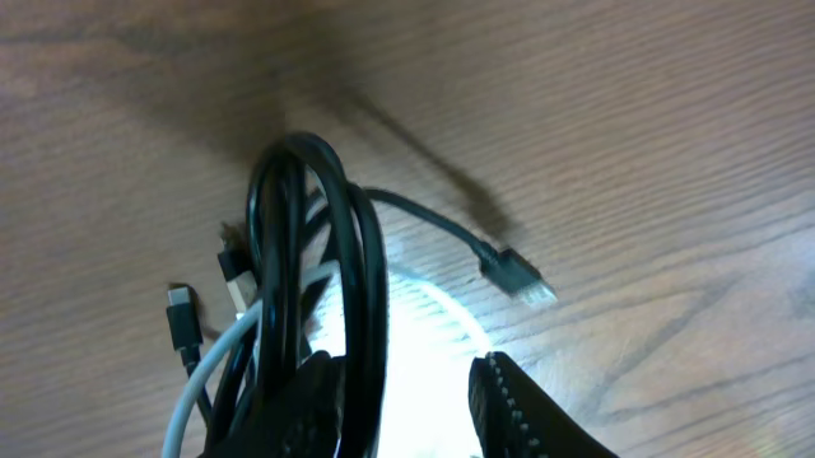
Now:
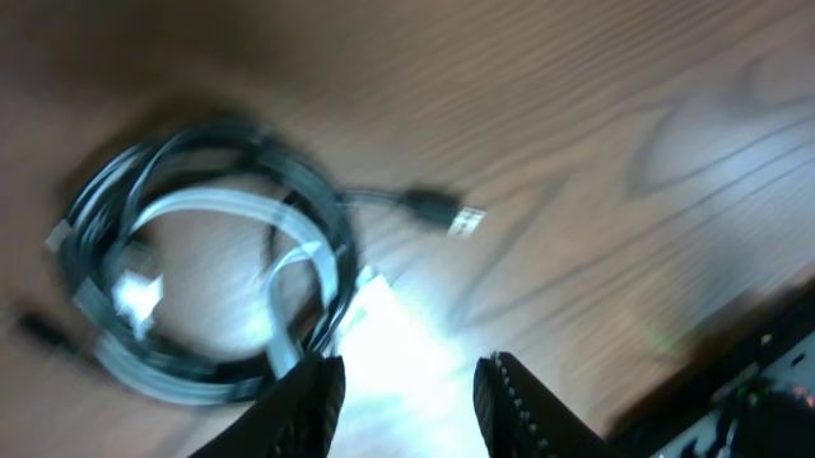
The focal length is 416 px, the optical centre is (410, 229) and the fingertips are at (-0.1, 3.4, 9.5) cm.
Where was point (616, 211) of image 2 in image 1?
[778, 328]
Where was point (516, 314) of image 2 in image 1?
[649, 419]
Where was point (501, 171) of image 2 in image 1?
[664, 267]
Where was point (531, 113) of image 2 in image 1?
[709, 213]
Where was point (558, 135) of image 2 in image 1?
[733, 239]
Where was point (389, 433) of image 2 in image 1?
out of view
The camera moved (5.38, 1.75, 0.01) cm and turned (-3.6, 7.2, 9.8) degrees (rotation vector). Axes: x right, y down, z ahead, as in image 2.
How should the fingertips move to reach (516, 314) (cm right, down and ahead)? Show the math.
Same point in image 1: (649, 419)
Lens distortion: small
Corrected for the turn = (649, 419) rotated by (3.6, -7.2, -9.8) degrees = (603, 342)
Shift in x = 603 - 516 = 87 px
Pixels from centre = 603 - 410 = 193 px
Depth = (focal length * move right - pixels from centre * move ahead) / shift = (416 * 5.38 - 193 * 0.01) / 87 = (2238.08 - 1.93) / 87 = 2236.15 / 87 = 25.7 cm
Right of the camera = (x - centre x) * depth / focal length = (516 - 410) * 25.7 / 416 = 6.5 cm
Down from the camera = (y - centre y) * depth / focal length = (314 - 229) * 25.7 / 416 = 5.3 cm
Offset = (right, down, depth) - fingertips = (6.5, 5.3, 25.7) - (-0.1, 3.4, 9.5) = (6.6, 1.9, 16.2) cm
Between the fingers? no
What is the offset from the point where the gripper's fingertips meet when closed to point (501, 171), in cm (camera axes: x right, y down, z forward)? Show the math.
Same point in image 1: (664, 267)
Lens distortion: small
Corrected for the turn = (664, 267) rotated by (3.6, -7.2, -9.8) degrees = (597, 203)
Shift in x = 597 - 501 = 96 px
Pixels from centre = 597 - 410 = 187 px
Depth = (focal length * move right - pixels from centre * move ahead) / shift = (416 * 5.38 - 187 * 0.01) / 96 = (2238.08 - 1.87) / 96 = 2236.21 / 96 = 23.3 cm
Right of the camera = (x - centre x) * depth / focal length = (501 - 410) * 23.3 / 416 = 5.1 cm
Down from the camera = (y - centre y) * depth / focal length = (171 - 229) * 23.3 / 416 = -3.2 cm
Offset = (right, down, depth) - fingertips = (5.1, -3.2, 23.3) - (-0.1, 3.4, 9.5) = (5.2, -6.6, 13.8) cm
Between the fingers? no
